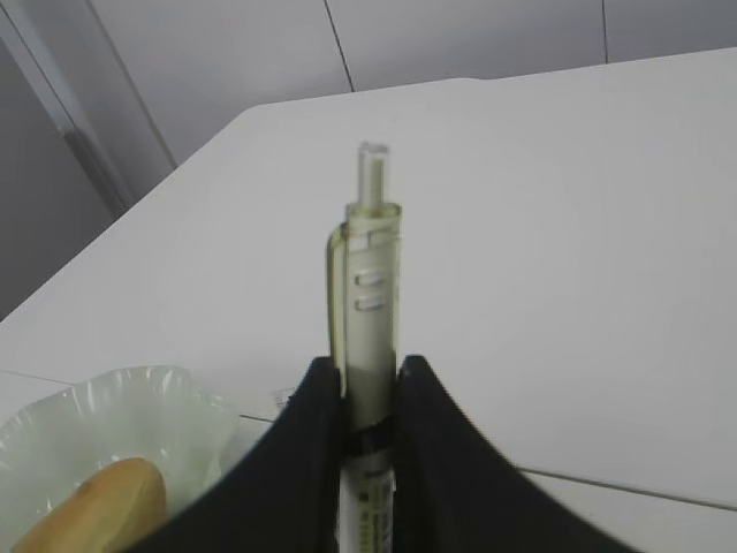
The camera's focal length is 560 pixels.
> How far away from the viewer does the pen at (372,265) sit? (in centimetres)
10.4
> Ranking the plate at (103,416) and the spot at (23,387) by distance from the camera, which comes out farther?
spot at (23,387)
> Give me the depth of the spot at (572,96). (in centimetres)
67.0
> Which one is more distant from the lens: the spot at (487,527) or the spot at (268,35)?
spot at (268,35)
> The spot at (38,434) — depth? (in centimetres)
39.2
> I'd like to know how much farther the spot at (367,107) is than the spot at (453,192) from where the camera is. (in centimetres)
27.2
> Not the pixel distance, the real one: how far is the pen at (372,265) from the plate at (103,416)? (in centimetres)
37.0
